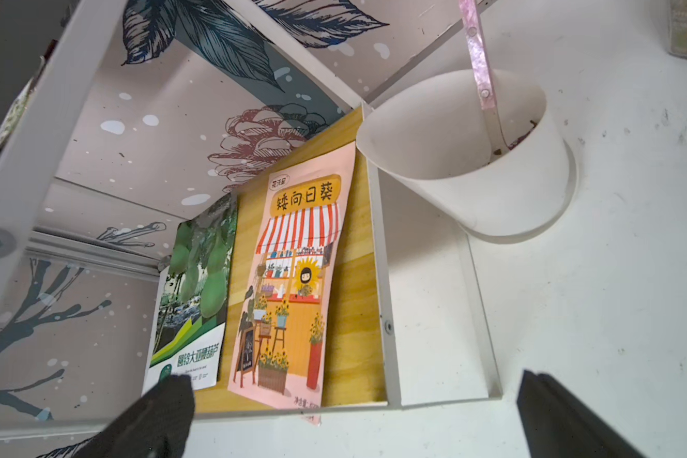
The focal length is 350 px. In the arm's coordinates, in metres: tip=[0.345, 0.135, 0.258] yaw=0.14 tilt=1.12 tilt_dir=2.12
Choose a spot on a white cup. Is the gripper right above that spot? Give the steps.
White cup: pixel (426, 127)
Going straight down, the gripper lands at: (565, 401)
Gap right in the picture ≈ -0.035 m
Gap up in the picture ≈ 0.193 m
Picture right, in the arm's axes = (cos(yaw), sin(yaw)) = (cos(0.14), sin(0.14)) = (0.990, 0.140)
Picture up, in the arm's axes = (-sin(yaw), cos(yaw)) = (-0.140, 0.990)
Move = gap right × picture right + gap up × picture up = -0.035 × (0.990, 0.140) + 0.193 × (-0.140, 0.990) = (-0.062, 0.186) m
Target = tip + move = (0.345, 0.135) + (-0.062, 0.186) = (0.283, 0.321) m
Length of the move = √((-0.062)² + 0.186²) = 0.196 m
Lined up (within 0.02 m)? 0.196 ≥ 0.02, so no
